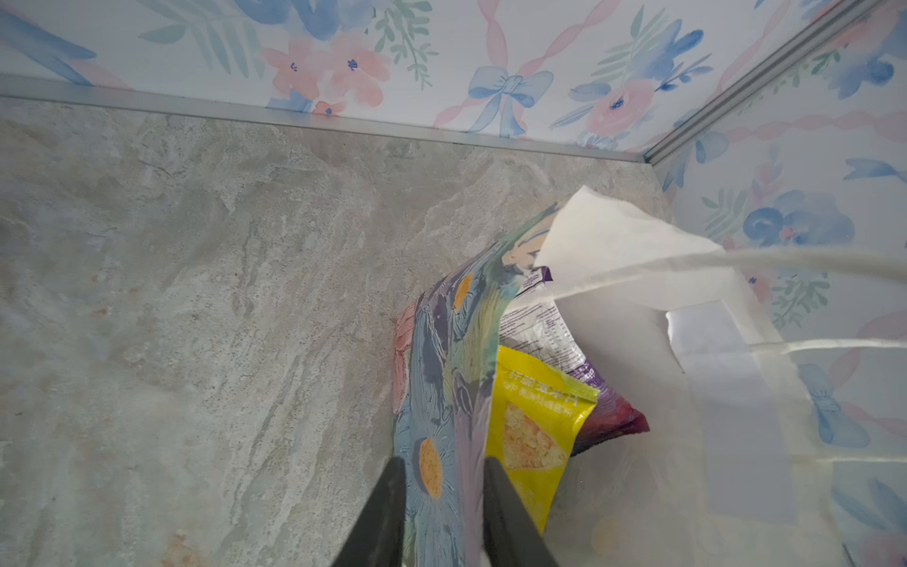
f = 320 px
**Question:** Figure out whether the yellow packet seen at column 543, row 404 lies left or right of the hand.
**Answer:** right

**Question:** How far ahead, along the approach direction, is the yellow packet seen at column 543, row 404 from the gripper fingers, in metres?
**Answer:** 0.096 m

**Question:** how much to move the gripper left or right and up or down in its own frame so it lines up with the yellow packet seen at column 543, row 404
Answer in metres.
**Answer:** 0.067 m right; 0.072 m down

